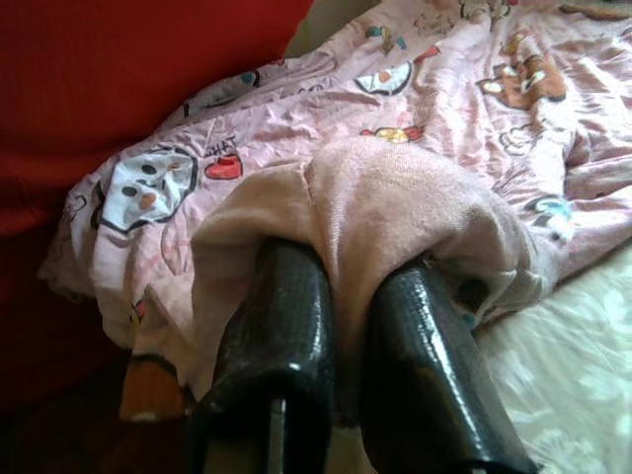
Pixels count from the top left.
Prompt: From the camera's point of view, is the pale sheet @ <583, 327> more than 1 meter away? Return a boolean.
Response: False

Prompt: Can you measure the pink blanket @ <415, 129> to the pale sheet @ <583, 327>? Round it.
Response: About 0.41 meters.

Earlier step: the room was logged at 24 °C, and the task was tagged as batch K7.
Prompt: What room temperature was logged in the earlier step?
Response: The room was logged at 24 °C.

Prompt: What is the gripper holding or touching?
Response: The gripper is holding a bunched-up part of the pink fabric with cartoon prints.

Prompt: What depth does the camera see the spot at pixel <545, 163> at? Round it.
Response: About 0.56 meters.

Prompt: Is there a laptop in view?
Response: No, there is no laptop in view.

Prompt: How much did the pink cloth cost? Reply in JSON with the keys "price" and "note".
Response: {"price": null, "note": "The photo can't show what the cloth cost."}

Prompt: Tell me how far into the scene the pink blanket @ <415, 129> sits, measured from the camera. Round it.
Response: About 0.69 meters.

